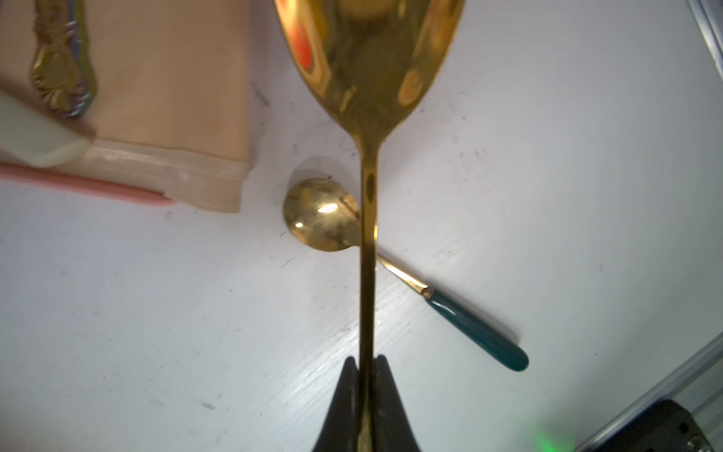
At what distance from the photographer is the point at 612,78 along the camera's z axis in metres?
0.147

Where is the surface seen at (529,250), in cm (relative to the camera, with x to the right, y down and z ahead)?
(11.0, 1.5, 16.4)

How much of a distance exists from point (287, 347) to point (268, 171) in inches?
4.13

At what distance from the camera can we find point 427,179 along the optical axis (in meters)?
0.151

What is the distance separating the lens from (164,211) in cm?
14.4

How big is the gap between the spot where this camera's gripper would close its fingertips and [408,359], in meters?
0.092

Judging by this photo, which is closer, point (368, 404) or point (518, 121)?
point (368, 404)

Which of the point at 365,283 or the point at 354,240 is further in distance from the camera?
the point at 354,240

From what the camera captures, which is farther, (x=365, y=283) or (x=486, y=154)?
(x=486, y=154)

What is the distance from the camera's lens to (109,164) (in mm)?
134

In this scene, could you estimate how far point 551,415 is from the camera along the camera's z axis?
0.192m

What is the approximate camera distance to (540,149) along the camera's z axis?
0.152 meters

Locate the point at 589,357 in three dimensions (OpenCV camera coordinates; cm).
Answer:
(16.7, 9.0, 18.4)

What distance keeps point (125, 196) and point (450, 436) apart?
0.834ft

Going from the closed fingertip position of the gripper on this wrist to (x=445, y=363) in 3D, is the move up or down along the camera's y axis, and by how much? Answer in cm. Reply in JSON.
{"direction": "down", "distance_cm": 3.9}

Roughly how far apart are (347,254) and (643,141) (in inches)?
7.63

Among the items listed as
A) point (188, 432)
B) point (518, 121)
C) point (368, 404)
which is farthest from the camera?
point (188, 432)

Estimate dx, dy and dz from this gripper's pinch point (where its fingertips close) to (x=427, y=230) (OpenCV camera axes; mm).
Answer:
(41, -47, 62)

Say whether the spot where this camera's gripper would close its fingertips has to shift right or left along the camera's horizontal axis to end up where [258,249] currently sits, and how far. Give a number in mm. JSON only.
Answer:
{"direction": "left", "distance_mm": 61}

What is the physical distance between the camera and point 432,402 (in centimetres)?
18.2

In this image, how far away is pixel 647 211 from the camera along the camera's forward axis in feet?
0.541

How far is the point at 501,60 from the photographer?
5.57 inches

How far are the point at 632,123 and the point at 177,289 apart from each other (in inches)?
11.44

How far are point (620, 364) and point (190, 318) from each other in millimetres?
302

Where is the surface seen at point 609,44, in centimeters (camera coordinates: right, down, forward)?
(14.2, -9.6, 14.4)

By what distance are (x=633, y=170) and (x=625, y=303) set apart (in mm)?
87

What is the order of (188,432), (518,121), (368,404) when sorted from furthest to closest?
1. (188,432)
2. (518,121)
3. (368,404)
